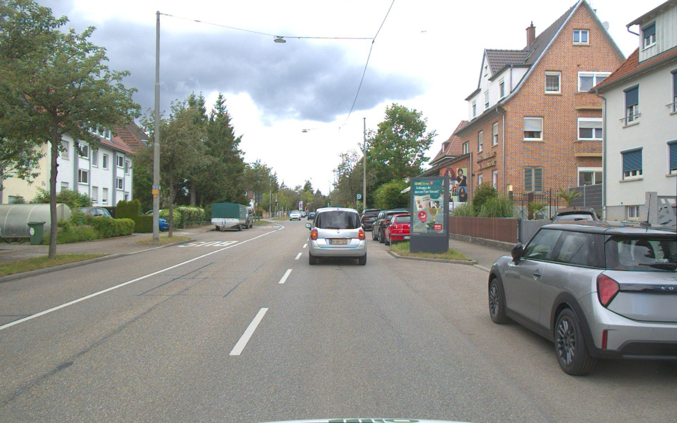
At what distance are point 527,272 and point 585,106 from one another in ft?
109

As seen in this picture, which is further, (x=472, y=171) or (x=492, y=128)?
(x=472, y=171)

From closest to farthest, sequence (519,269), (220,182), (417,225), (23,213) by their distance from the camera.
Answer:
(519,269)
(417,225)
(23,213)
(220,182)

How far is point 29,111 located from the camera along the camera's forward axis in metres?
17.2

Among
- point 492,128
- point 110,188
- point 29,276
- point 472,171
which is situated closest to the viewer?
point 29,276

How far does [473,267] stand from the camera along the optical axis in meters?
16.0

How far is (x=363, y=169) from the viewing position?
7255 centimetres

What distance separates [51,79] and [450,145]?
58581 millimetres

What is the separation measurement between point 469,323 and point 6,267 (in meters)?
12.1

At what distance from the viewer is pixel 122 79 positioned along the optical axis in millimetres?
16681

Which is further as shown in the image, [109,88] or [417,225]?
[417,225]

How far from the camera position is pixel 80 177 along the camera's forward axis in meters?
44.1

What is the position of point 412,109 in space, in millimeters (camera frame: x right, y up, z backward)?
(8122, 11142, -67625)

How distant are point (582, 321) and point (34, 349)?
18.7ft

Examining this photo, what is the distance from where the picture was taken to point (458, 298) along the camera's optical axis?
398 inches

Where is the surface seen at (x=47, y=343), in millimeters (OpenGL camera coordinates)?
(-3393, -1474, -6511)

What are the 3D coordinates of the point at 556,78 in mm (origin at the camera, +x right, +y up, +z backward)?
(13885, 8098, -37282)

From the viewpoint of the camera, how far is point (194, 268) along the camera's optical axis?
15130 millimetres

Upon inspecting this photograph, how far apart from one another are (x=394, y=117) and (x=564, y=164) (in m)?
33.0

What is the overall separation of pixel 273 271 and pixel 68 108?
8200mm

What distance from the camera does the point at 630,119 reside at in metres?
27.6

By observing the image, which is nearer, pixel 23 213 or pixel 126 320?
pixel 126 320

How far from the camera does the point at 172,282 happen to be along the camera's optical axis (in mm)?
11996
